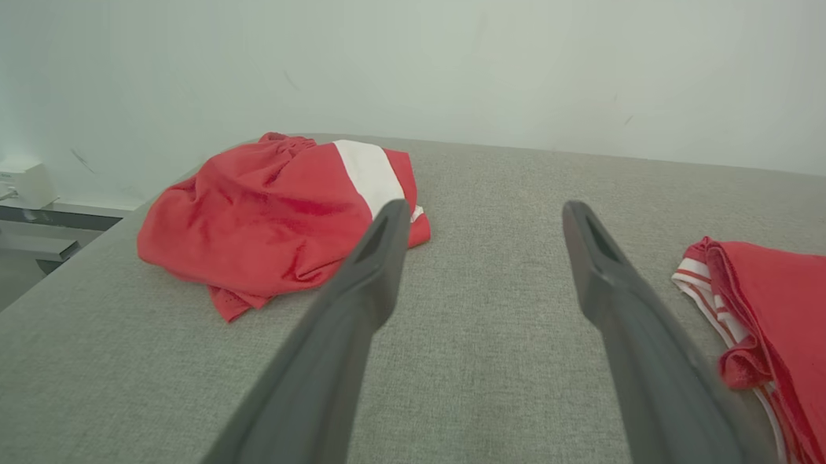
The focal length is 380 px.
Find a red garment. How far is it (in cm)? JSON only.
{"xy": [253, 228], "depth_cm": 26.2}
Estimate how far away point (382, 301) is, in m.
0.085
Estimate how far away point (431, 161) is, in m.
0.420
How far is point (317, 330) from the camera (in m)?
0.069
